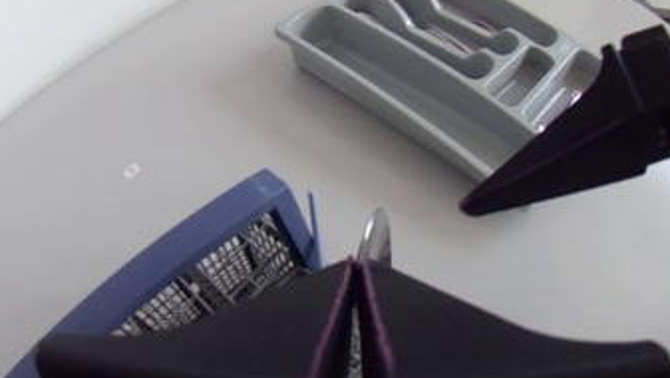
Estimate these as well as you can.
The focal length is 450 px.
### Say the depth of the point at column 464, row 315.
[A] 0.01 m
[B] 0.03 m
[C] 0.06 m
C

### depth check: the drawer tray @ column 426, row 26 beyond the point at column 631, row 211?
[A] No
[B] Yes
B

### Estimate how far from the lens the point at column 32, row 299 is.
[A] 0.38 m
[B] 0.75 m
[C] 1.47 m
A

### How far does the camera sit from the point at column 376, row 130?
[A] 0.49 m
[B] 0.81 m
A

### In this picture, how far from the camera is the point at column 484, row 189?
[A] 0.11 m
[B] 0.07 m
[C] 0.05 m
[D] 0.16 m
D

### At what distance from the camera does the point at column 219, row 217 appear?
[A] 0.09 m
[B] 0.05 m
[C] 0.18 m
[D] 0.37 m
C

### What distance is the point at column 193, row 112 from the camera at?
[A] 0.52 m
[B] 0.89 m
A

